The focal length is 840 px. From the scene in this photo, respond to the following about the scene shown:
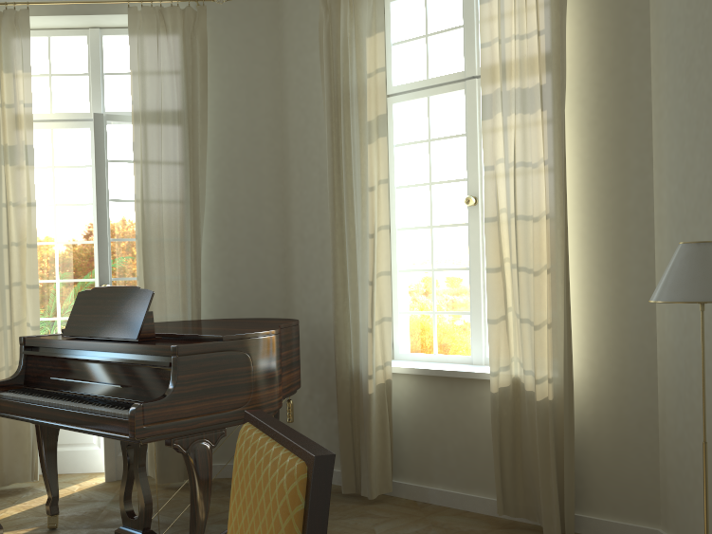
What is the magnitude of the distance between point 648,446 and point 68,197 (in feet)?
14.5

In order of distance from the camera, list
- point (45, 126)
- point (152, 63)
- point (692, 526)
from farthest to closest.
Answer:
point (45, 126) > point (152, 63) > point (692, 526)

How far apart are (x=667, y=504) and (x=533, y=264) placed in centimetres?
140

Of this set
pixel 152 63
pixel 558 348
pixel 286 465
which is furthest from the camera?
pixel 152 63

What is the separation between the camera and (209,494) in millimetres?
3992

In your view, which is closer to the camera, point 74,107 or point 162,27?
point 162,27

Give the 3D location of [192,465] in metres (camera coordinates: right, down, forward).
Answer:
(-0.77, 0.94, 3.93)

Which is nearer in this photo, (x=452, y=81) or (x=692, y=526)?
(x=692, y=526)

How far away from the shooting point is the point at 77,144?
6.35 m

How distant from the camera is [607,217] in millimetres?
4590

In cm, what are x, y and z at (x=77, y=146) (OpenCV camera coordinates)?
(-213, -92, 635)

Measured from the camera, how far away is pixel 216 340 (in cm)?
410

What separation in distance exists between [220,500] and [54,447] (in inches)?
45.7

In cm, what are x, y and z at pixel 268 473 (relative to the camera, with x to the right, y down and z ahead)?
(-20, 48, 192)

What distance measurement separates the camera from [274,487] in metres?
1.86

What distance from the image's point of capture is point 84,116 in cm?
634

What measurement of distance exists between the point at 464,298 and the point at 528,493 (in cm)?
134

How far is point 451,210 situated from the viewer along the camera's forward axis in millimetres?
5604

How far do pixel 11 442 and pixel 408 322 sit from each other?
2.94 metres

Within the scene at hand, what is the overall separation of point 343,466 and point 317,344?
2.99 feet

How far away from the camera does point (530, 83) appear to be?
4.65 meters

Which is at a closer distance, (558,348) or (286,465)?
(286,465)

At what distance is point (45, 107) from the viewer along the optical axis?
20.8ft
